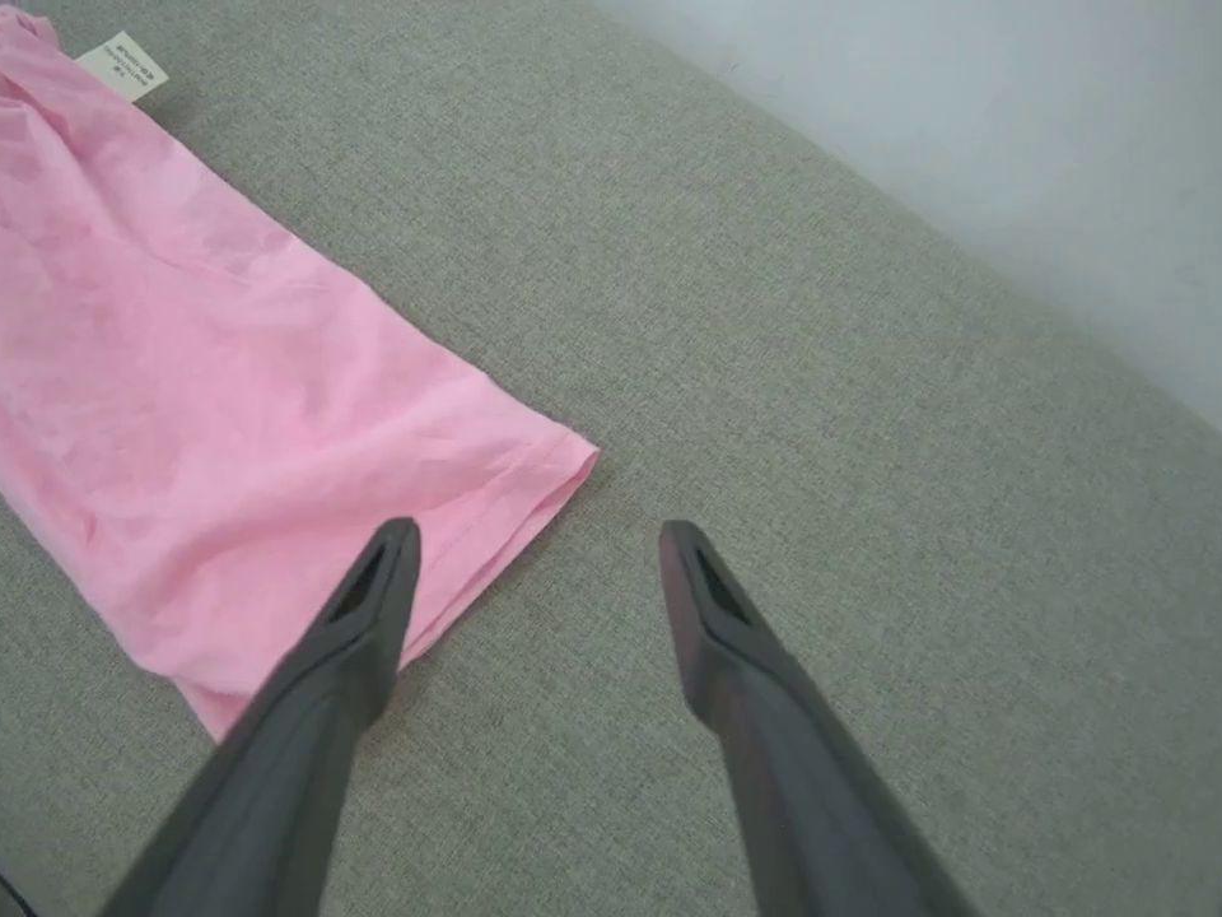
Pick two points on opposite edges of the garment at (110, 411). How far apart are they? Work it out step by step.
True span ≈ 15.0 cm
Edge pixels: (25, 521), (264, 213)
Span in pixels = sqrt((264 - 25)^2 + (521 - 213)^2) = 390 px
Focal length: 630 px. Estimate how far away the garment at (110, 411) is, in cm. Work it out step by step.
Distance = focal length * true span / span in pixels = 630 * 15.0 / 390 = 24.2 cm
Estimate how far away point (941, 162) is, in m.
0.400
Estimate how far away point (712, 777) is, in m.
0.225
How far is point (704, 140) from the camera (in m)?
0.335
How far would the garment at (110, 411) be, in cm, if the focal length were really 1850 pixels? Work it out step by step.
Distance = focal length * true span / span in pixels = 1850 * 15.0 / 390 = 71.2 cm
